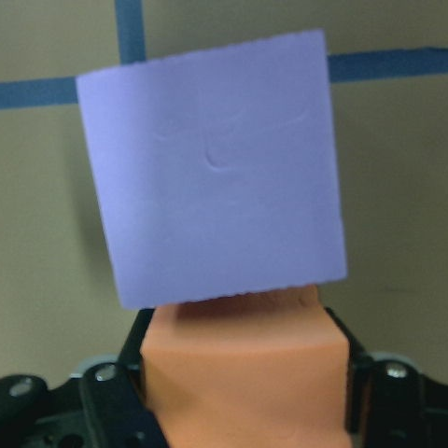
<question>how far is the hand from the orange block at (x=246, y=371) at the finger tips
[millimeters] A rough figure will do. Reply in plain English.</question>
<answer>About 45 mm.</answer>
